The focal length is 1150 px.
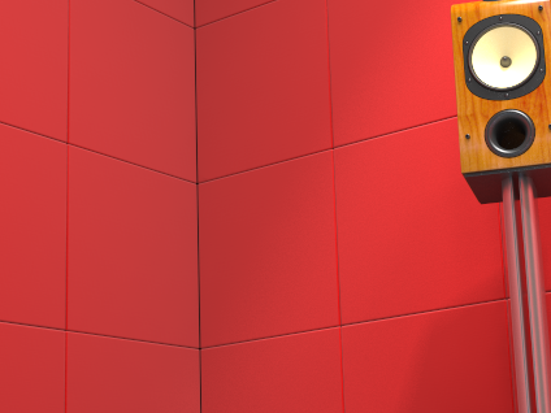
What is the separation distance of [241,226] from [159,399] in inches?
21.5

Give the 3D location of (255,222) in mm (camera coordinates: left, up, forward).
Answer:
(56, -48, 3337)

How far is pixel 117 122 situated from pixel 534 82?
1.41 m

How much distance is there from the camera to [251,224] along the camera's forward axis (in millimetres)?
3345

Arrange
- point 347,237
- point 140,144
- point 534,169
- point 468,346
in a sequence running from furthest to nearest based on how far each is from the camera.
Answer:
1. point 140,144
2. point 347,237
3. point 468,346
4. point 534,169

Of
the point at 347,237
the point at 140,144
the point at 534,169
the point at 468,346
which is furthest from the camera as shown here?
the point at 140,144

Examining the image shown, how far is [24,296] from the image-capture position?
9.56 feet

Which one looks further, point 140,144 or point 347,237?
point 140,144

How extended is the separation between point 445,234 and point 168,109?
3.25 feet

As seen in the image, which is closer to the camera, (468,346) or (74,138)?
(468,346)

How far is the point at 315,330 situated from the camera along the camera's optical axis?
3134 millimetres

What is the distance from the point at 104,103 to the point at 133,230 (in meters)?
0.36

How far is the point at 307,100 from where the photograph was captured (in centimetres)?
331

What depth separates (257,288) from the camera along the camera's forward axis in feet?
10.8

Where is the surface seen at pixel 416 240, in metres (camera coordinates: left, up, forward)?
(-0.37, -0.09, 2.98)

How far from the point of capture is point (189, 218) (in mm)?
3452

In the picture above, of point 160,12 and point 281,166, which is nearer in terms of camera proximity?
point 281,166

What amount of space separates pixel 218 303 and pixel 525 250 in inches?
52.6

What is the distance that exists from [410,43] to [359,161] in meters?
0.35

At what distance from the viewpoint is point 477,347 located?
9.20 feet

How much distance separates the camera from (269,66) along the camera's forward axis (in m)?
3.42

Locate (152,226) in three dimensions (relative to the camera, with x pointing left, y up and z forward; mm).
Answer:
(344, -59, 3324)

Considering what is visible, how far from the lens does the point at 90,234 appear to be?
3.13 meters
